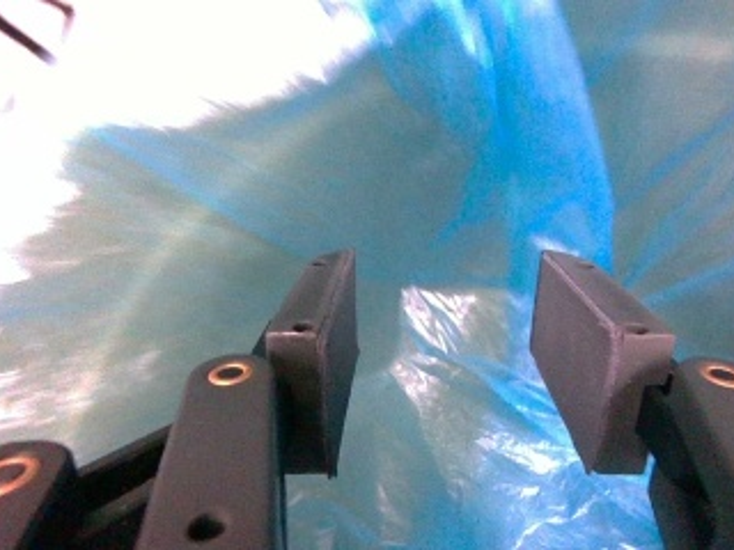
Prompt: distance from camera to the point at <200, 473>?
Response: 0.056 m.

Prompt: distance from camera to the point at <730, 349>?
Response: 0.209 m.

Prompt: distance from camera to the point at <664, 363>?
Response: 0.072 m.

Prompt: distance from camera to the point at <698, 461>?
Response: 0.058 m.

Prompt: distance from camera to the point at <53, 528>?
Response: 0.057 m.

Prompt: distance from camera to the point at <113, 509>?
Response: 0.065 m.

